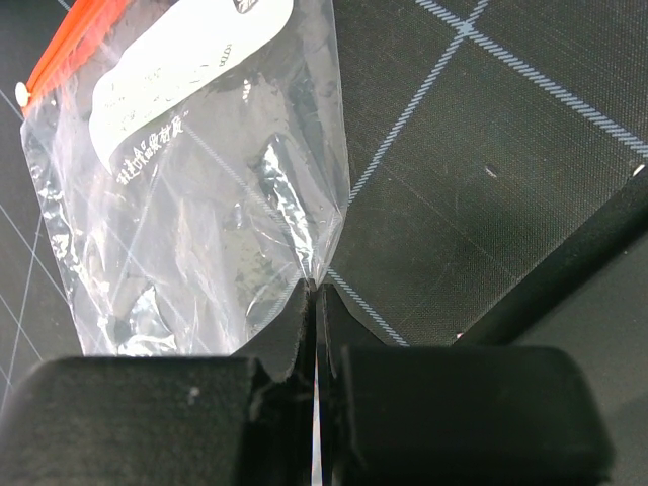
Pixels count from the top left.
Find how much deeper the point at (261, 75) is than the point at (585, 187) in this image. Round it. Answer: about 5 cm
I want to know how far the point at (64, 19) is from the camera. Round it. Answer: about 25 cm
From the camera's point of view, is the point at (318, 187) or the point at (621, 86) farther away? Answer: the point at (318, 187)
